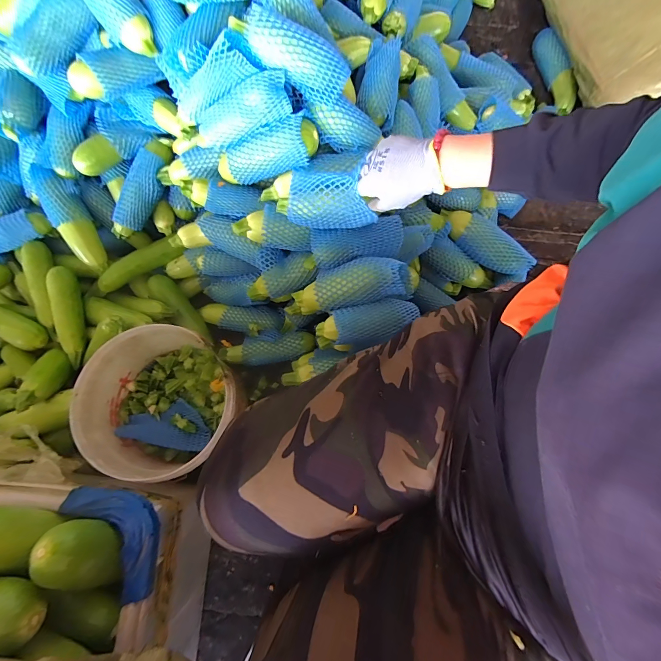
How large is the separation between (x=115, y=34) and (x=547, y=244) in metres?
1.021

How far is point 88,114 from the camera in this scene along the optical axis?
0.743 meters

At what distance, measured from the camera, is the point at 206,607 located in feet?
2.257

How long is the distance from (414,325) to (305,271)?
0.939 ft

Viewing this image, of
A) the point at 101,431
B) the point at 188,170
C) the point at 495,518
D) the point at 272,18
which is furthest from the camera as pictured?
the point at 188,170

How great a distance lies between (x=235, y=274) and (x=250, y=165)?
239 millimetres

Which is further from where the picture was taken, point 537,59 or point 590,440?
point 537,59

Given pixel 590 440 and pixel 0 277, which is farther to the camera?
pixel 0 277

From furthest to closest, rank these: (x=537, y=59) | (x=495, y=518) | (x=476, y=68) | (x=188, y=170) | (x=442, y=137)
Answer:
(x=537, y=59)
(x=476, y=68)
(x=188, y=170)
(x=442, y=137)
(x=495, y=518)

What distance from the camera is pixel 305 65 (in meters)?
0.544

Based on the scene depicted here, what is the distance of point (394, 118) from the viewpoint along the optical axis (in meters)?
0.645

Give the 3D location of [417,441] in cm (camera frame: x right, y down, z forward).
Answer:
(9.2, 11.7, 36.4)

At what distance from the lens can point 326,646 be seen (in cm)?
29.6

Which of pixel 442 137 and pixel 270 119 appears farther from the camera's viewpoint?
pixel 270 119

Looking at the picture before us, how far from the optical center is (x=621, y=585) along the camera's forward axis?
161 mm

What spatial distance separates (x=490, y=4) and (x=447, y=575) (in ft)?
4.906

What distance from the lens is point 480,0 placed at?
3.463ft

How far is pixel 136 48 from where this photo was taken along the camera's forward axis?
24.52 inches

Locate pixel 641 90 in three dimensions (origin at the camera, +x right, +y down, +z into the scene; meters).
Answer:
(0.702, -0.543, 0.777)

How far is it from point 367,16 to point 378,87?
0.189 m

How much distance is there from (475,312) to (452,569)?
0.284m

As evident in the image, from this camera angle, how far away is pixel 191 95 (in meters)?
0.603

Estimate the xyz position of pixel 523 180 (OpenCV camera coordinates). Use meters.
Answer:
(0.218, -0.170, 0.388)
